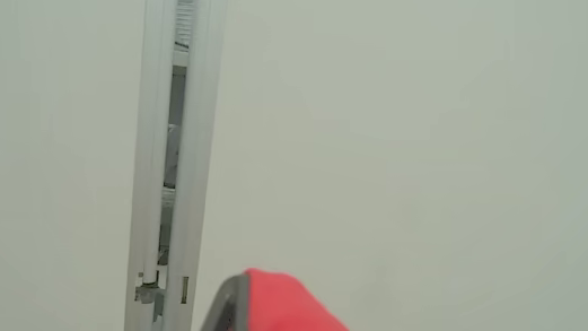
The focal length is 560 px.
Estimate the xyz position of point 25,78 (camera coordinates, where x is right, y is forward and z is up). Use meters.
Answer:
(-0.282, 0.574, 0.092)

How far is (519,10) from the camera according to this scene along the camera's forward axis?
77.1 cm

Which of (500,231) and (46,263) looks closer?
(46,263)

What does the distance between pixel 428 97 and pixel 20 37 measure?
48.3cm

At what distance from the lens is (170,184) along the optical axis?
2.106 feet

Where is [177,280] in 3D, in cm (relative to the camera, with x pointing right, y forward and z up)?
(-13.9, 64.3, -13.8)

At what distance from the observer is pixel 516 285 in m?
0.806

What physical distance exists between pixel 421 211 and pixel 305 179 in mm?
170

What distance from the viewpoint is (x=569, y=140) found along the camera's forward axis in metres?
0.816

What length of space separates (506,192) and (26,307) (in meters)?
0.636

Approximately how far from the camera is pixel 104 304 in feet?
2.014

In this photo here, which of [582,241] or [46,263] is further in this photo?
[582,241]

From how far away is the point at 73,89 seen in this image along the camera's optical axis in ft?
1.941

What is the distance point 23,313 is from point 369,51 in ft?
1.675

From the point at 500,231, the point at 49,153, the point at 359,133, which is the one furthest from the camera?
the point at 500,231

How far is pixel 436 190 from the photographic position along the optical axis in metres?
0.751

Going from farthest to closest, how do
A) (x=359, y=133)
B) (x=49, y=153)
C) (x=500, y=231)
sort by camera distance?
(x=500, y=231)
(x=359, y=133)
(x=49, y=153)

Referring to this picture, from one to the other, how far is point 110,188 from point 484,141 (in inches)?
19.21

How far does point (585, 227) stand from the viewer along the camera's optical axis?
0.838 meters

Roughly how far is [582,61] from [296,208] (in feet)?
1.478

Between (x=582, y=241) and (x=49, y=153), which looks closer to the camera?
(x=49, y=153)

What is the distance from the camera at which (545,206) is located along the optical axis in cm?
81.1

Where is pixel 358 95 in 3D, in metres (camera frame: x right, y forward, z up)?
(0.077, 0.704, 0.082)
